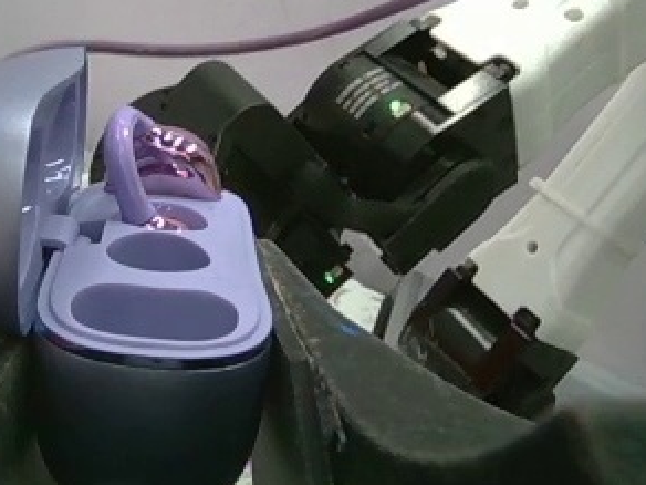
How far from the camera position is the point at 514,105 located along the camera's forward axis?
0.36 m

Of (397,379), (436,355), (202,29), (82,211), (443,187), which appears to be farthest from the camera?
(202,29)

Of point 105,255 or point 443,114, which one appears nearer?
point 105,255

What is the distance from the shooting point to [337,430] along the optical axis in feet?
0.24

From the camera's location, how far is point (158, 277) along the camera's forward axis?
101 mm

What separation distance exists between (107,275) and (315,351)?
2.5 centimetres

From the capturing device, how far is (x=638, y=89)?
0.49 metres

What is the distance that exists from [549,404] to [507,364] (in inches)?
1.54

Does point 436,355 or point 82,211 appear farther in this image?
point 436,355

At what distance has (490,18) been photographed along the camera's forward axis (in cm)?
37.4

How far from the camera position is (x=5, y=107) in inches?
3.46

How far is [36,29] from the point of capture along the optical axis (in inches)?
32.48

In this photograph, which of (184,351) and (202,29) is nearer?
(184,351)

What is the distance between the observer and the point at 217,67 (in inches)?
12.16

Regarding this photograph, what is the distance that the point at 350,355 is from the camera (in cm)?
9.5

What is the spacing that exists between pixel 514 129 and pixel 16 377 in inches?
11.96

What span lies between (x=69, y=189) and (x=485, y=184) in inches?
10.19

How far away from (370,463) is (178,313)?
4.3cm

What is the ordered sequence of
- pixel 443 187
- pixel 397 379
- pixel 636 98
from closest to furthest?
pixel 397 379 < pixel 443 187 < pixel 636 98

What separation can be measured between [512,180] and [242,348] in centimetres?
30.3

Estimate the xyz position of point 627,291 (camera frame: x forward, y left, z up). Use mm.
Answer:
(825, -261, -40)

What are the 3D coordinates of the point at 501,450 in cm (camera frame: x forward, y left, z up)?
(4.6, -0.8, -1.0)

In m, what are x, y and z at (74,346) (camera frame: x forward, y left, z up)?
(0.088, 0.026, -0.011)
